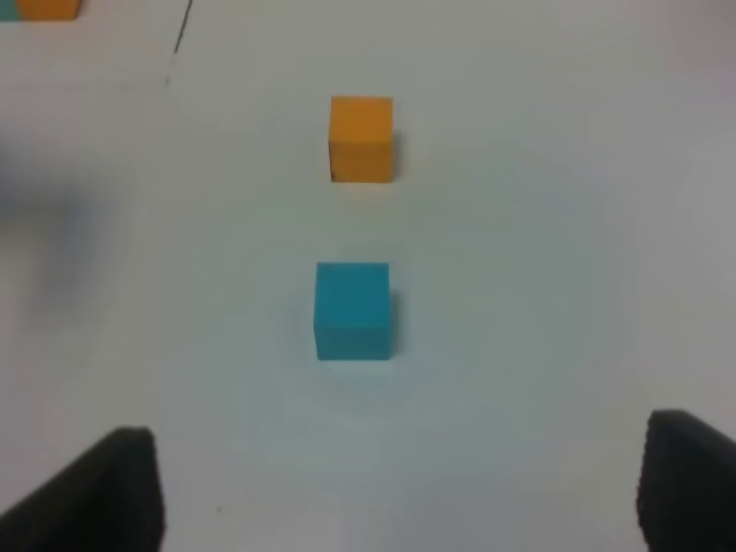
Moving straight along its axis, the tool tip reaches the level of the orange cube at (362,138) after 35 cm.
